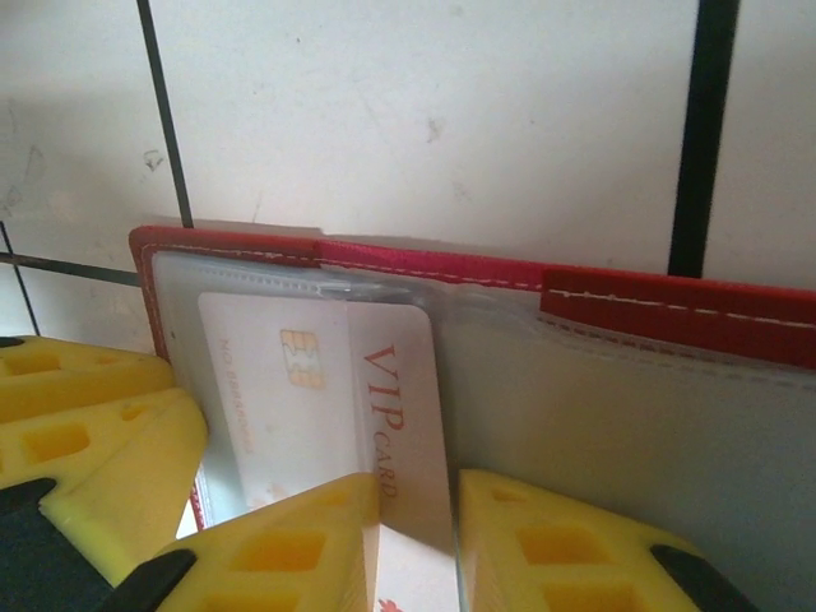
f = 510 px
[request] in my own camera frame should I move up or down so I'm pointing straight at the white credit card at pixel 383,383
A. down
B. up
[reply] B.
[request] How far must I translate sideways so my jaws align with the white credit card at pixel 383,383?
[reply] Left 0.6 cm
